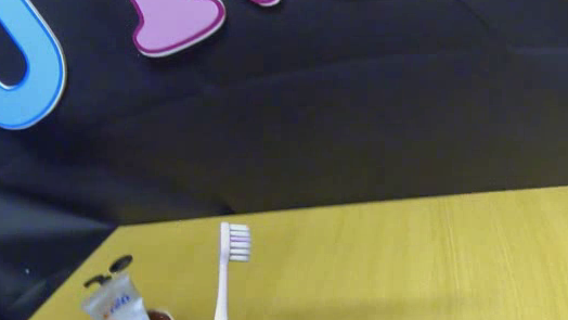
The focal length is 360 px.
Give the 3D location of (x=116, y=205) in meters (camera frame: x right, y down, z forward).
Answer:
(-0.330, 0.094, 0.632)

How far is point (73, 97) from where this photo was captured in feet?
1.45

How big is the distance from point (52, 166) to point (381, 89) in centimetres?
57.6

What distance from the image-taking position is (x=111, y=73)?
1.347 ft

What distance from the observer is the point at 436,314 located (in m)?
0.28

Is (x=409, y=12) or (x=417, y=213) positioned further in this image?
(x=417, y=213)

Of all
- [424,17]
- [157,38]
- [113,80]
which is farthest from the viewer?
[113,80]

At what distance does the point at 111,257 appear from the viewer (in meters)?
0.59

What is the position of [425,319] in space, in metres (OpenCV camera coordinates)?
(0.143, 0.159, 0.283)

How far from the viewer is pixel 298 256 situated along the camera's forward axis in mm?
441

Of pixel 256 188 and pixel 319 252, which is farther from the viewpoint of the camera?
pixel 256 188

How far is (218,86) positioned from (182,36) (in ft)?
0.27

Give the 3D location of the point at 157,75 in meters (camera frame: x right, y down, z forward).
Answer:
(-0.150, -0.126, 0.410)

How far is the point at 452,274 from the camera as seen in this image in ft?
1.07

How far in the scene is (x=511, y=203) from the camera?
1.318 ft

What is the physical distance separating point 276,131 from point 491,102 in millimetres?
277

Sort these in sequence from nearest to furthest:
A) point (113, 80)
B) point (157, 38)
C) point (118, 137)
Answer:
point (157, 38) → point (113, 80) → point (118, 137)

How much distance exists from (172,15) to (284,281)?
1.232 ft

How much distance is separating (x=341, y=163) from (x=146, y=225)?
437 millimetres

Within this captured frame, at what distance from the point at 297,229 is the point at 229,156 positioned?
0.15m

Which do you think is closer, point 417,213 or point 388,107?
point 388,107

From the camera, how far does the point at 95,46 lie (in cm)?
38.2

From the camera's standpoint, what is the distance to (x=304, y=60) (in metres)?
0.38
